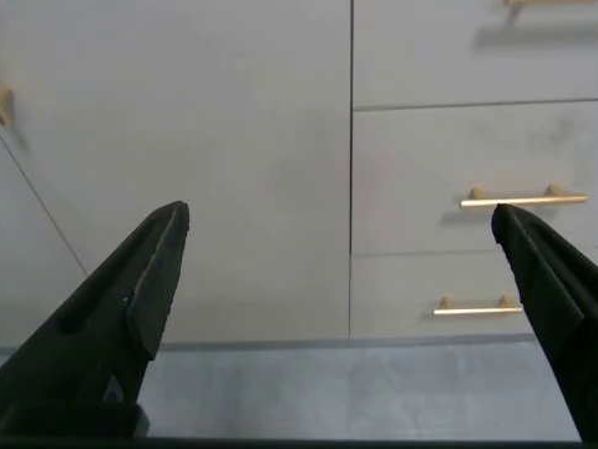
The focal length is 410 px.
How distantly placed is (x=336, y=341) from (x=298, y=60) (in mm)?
522

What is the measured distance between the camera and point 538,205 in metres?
0.478

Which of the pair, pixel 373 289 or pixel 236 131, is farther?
pixel 373 289

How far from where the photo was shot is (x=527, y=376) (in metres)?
0.690

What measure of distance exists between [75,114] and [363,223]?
1.127 feet

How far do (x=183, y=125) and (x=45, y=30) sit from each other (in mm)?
142

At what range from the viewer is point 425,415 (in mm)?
662

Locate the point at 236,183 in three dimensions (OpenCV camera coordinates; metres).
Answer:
(-0.072, -0.047, 0.481)

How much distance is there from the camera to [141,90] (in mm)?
409

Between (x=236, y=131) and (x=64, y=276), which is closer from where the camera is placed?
(x=236, y=131)

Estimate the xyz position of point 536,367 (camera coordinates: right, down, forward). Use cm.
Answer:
(41.8, 25.1, 69.8)

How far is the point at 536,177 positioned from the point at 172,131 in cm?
41.4

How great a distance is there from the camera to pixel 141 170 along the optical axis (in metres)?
0.475

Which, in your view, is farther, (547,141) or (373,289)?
(373,289)

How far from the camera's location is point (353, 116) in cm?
41.7

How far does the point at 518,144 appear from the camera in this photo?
436 millimetres

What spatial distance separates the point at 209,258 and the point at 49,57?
0.969 ft

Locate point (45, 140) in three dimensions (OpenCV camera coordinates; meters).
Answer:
(-0.276, -0.092, 0.455)

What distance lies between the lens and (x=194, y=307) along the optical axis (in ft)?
2.157

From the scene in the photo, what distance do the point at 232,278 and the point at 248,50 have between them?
0.331 m

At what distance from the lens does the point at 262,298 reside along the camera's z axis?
0.627m
